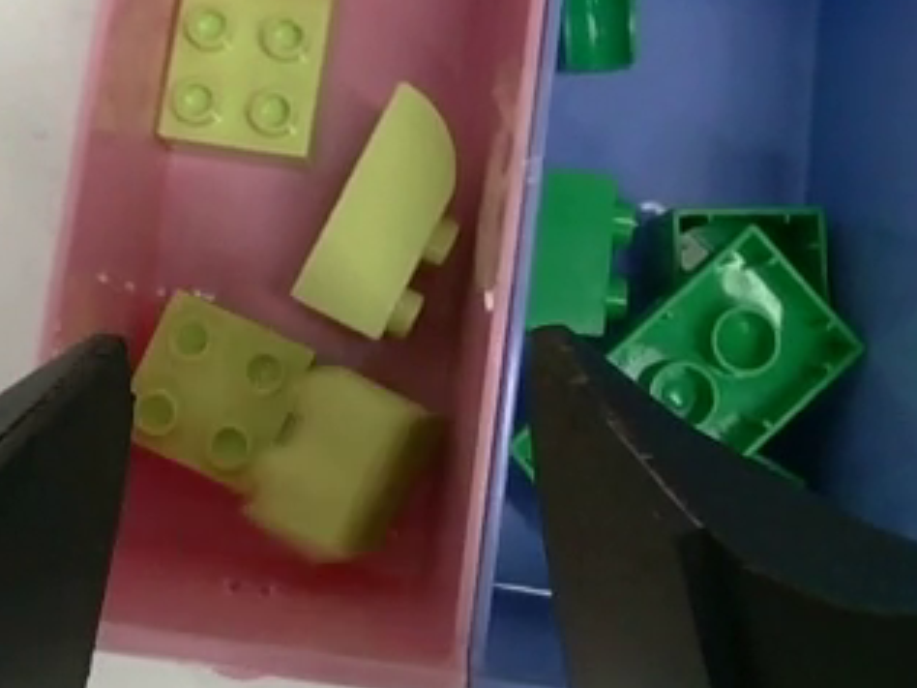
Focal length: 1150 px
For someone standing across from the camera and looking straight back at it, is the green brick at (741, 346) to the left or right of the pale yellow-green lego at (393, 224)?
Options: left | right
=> left
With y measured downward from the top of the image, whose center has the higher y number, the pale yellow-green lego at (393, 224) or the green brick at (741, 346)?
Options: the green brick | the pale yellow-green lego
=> the green brick
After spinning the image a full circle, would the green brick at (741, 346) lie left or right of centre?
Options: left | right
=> right
